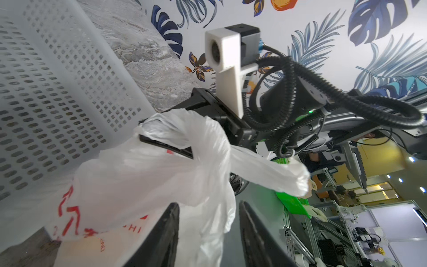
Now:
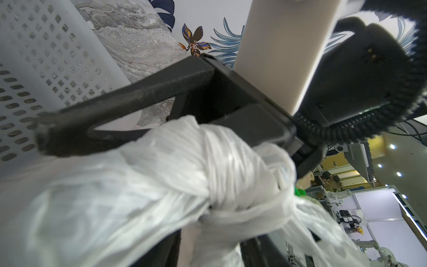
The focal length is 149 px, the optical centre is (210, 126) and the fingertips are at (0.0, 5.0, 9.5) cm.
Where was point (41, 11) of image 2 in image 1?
[95, 57]
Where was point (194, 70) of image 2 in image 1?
[195, 102]
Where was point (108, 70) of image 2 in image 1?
[136, 96]
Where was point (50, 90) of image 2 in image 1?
[98, 112]
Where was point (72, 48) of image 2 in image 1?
[112, 80]
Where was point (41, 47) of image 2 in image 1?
[93, 81]
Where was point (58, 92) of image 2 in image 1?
[103, 113]
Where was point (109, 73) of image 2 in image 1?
[137, 98]
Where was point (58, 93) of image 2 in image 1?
[103, 113]
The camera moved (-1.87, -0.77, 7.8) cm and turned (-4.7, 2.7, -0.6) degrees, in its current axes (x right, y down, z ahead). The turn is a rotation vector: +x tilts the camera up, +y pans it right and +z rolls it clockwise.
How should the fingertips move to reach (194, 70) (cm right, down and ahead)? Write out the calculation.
Same point in image 1: (195, 102)
Lens distortion: small, but non-square pixels can throw off triangulation
Depth: about 9.2 cm
Right of the camera: about -1.0 cm
Down from the camera: about -3.2 cm
Offset = (right, down, depth) - fingertips = (-1.0, -3.2, 9.2) - (0.0, 5.0, 9.5) = (-1.0, -8.2, -0.3) cm
Between the fingers? no
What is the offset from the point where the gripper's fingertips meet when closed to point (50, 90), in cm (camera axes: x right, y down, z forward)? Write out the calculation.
Same point in image 1: (98, 112)
Lens distortion: small
Without the rotation = (98, 112) rotated by (4.7, -2.7, 0.6) degrees = (85, 97)
Parallax in x = 85 - 50 = 35 px
Pixels from centre = 85 - 210 = -125 px
Depth = (focal length * move right - pixels from centre * move ahead) / parallax = (149 * (-1.87) - (-125) * 7.8) / 35 = (-278.63 - (-975)) / 35 = 696.37 / 35 = 19.9 cm
Right of the camera: about -21.4 cm
Down from the camera: about -4.4 cm
Offset = (right, down, depth) - fingertips = (-21.4, -4.4, 19.9) - (0.0, 5.0, 9.5) = (-21.4, -9.4, 10.4) cm
Between the fingers? no
